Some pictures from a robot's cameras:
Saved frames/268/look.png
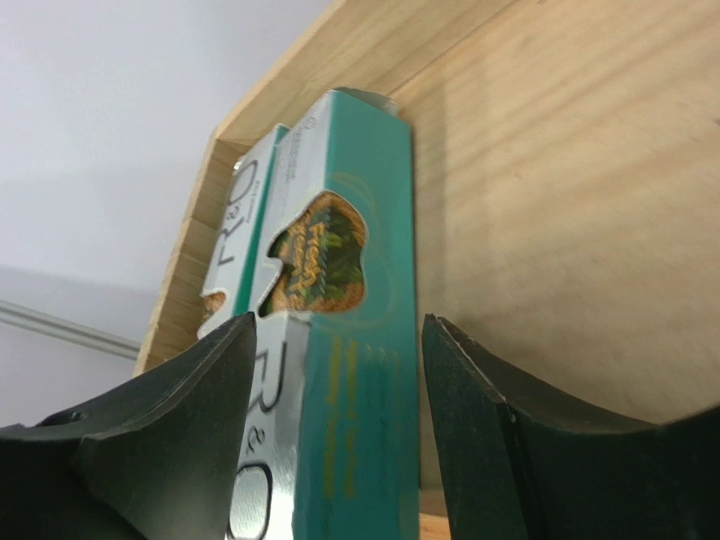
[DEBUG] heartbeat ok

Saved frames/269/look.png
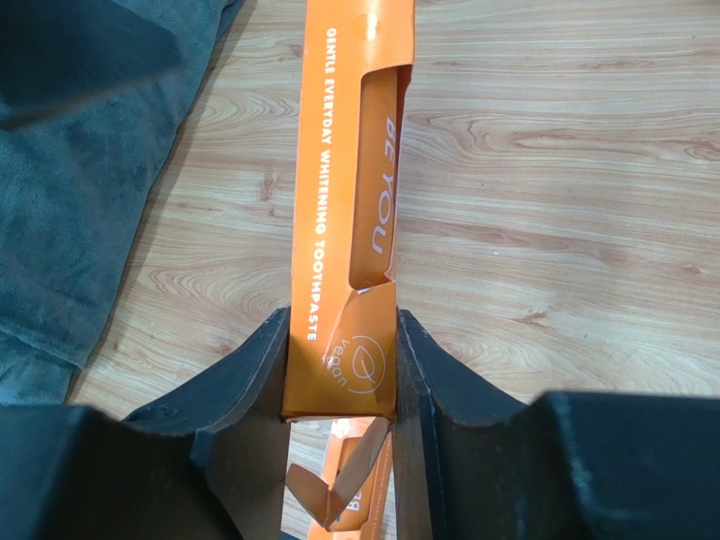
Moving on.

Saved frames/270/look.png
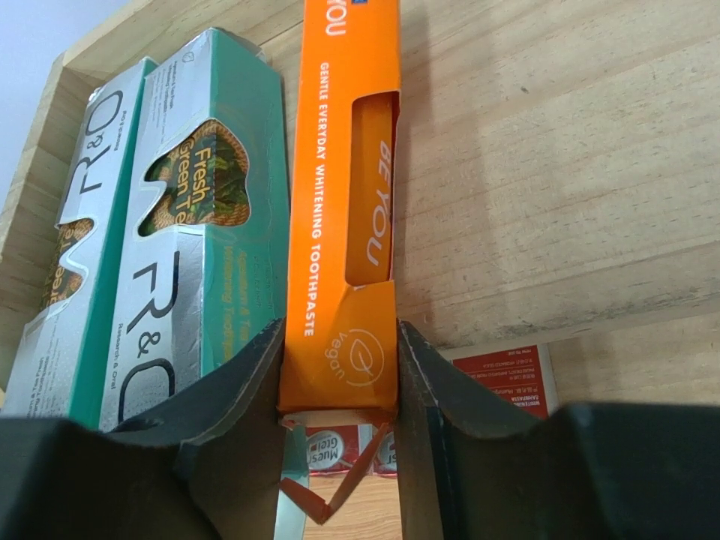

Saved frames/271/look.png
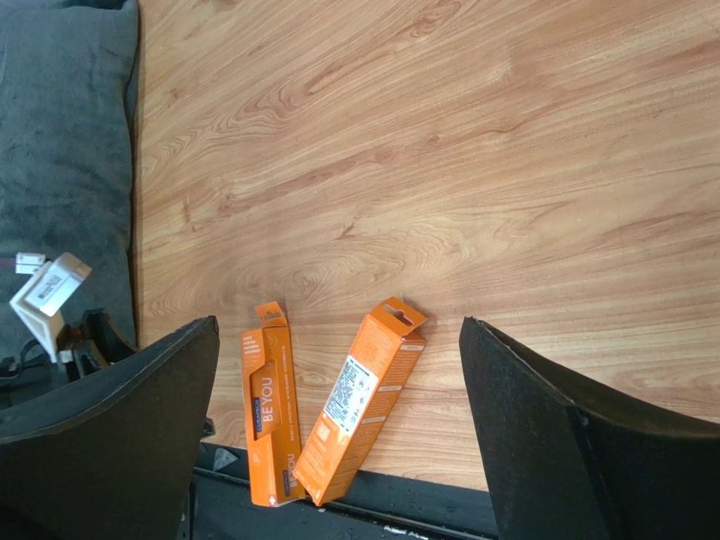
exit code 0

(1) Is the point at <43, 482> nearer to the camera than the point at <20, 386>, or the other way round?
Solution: The point at <43, 482> is nearer the lens.
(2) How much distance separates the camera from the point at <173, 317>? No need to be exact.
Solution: 615 mm or so.
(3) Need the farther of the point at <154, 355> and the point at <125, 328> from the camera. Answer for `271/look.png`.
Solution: My answer is the point at <125, 328>.
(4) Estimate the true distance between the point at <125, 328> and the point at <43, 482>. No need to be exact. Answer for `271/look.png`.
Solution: 656 mm or so.
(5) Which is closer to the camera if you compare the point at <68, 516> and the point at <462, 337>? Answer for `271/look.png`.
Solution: The point at <68, 516> is closer.
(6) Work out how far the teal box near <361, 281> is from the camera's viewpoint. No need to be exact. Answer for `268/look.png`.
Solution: I'd say 169 mm.
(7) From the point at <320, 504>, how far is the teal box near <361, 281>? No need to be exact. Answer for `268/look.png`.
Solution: It comes to 72 mm.
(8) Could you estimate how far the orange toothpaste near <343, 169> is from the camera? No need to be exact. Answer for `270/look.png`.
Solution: About 123 mm from the camera.
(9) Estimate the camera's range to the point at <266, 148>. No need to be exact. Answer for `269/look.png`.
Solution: Its depth is about 510 mm.
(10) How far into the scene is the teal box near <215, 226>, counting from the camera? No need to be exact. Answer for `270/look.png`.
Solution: It's about 168 mm away.
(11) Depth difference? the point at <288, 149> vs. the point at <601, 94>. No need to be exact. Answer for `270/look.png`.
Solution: Something like 62 mm.
